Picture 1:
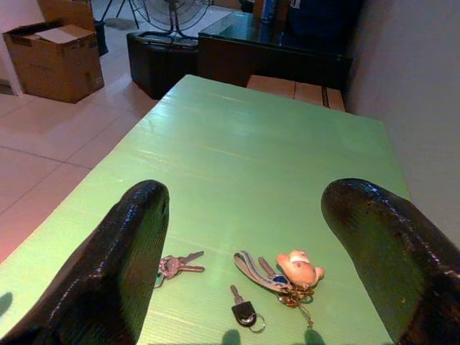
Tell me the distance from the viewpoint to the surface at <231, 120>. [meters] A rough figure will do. 0.53 m
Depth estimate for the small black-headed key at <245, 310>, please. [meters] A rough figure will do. 0.26 m
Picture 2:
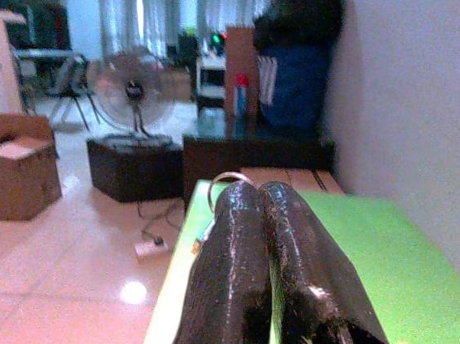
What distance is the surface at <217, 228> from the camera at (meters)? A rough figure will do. 0.07 m
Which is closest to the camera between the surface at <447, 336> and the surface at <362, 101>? the surface at <447, 336>
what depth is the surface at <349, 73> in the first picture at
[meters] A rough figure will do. 0.94 m
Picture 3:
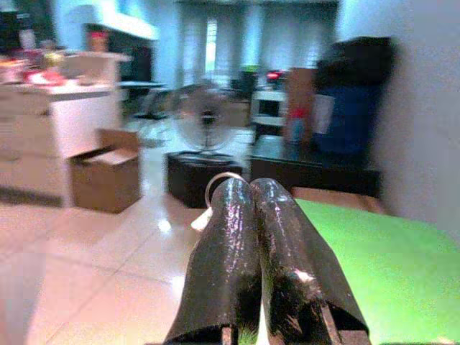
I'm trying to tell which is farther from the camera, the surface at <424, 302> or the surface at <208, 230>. the surface at <424, 302>
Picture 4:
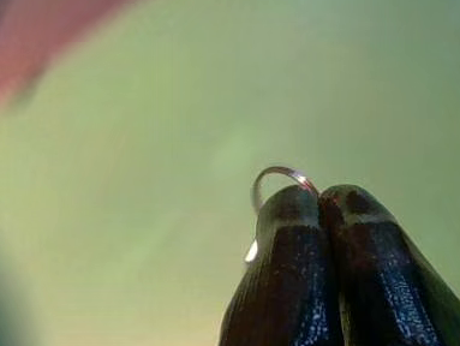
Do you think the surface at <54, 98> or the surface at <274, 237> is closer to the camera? the surface at <274, 237>
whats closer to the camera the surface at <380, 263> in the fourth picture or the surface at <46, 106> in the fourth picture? the surface at <380, 263> in the fourth picture
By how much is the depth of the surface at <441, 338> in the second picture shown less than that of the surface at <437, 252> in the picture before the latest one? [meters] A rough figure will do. 0.22 m
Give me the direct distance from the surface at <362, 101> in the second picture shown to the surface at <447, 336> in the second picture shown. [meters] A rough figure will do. 0.65 m
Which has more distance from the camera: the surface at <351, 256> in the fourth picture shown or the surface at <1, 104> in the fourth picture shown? the surface at <1, 104> in the fourth picture shown
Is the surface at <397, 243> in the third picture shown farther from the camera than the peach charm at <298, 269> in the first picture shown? yes
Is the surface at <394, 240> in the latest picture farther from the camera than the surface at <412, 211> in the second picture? no
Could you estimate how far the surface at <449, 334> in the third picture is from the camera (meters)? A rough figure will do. 0.41 m
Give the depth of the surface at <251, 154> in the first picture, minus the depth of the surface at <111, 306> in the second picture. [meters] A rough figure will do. -0.58 m
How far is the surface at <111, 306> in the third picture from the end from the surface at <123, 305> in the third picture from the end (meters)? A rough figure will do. 0.03 m
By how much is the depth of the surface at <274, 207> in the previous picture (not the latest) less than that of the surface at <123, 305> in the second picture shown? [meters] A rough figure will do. 0.97 m
